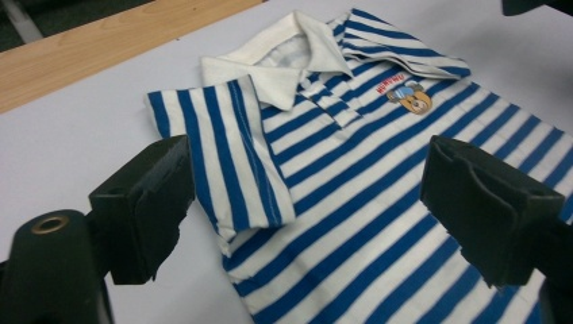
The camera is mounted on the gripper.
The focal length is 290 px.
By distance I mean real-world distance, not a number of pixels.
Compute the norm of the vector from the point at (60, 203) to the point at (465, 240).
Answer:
~0.211 meters
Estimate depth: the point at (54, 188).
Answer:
~0.182 meters
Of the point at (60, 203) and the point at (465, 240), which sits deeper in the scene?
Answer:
the point at (60, 203)
